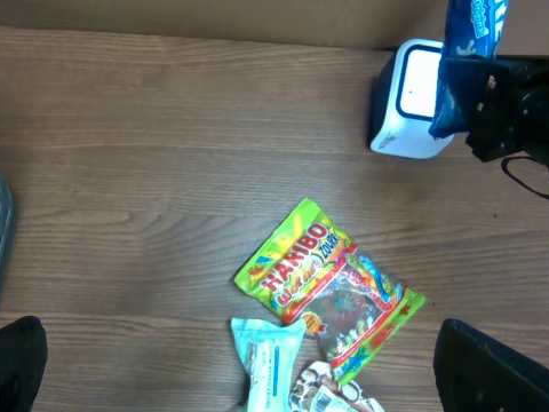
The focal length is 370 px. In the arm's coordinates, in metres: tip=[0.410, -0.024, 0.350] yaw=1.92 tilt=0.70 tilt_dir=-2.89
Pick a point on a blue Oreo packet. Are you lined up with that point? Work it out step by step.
Blue Oreo packet: at (475, 21)
Going straight down, the gripper lands at: (210, 308)
Offset right in the image ≈ 0.221 m
Offset up in the image ≈ 0.246 m
Image right, in the arm's axes = (cos(yaw), sin(yaw)) = (cos(1.92), sin(1.92)) = (-0.342, 0.940)
Image up, in the arm's axes = (-sin(yaw), cos(yaw)) = (-0.940, -0.342)
Move = offset right * image right + offset up * image up = 0.221 * (-0.342, 0.940) + 0.246 * (-0.940, -0.342) = (-0.307, 0.124) m
New position = tip + move = (0.410, -0.024) + (-0.307, 0.124) = (0.103, 0.100) m
Distance to move = sqrt((-0.307)^2 + 0.124^2) = 0.331 m
Lined up (within 0.02 m)? 0.331 >= 0.02, so no
